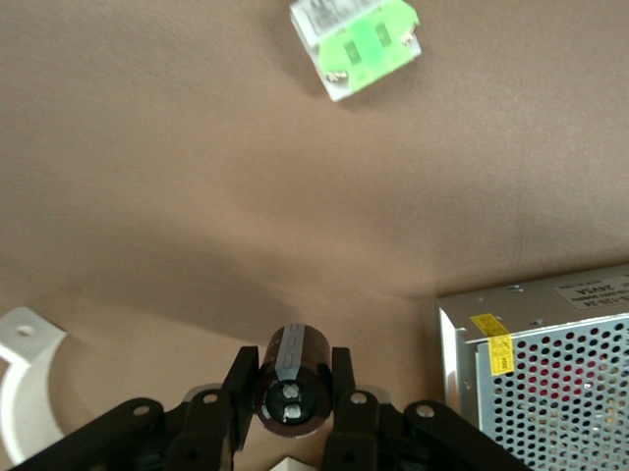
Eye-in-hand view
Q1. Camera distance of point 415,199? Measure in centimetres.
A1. 18.2 cm, roughly.

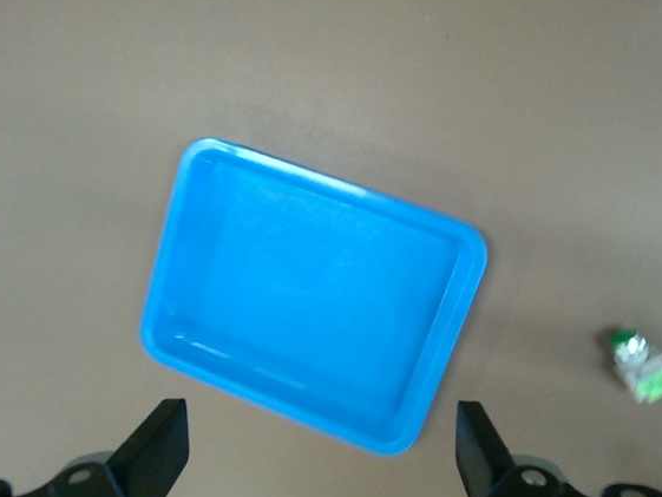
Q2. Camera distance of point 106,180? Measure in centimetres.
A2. 54.5 cm, roughly.

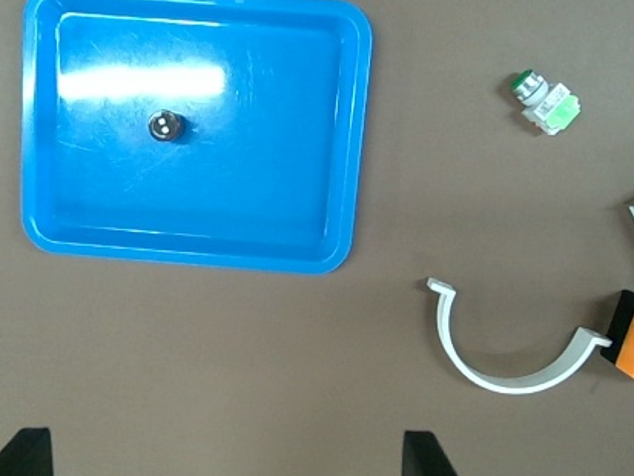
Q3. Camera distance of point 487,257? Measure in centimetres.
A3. 64.1 cm, roughly.

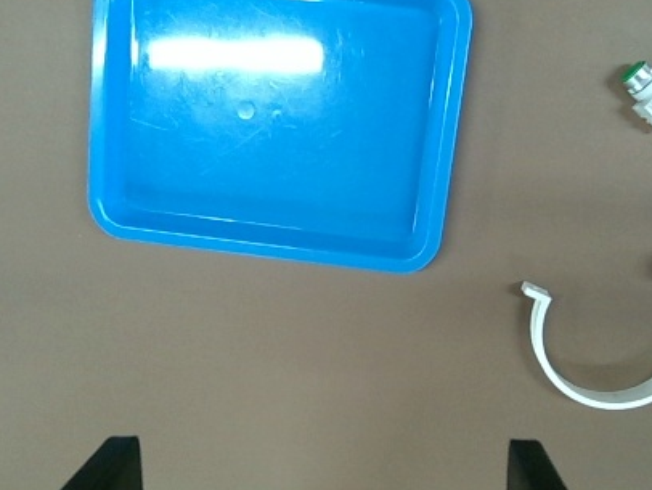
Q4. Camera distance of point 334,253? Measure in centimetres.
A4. 58.6 cm, roughly.

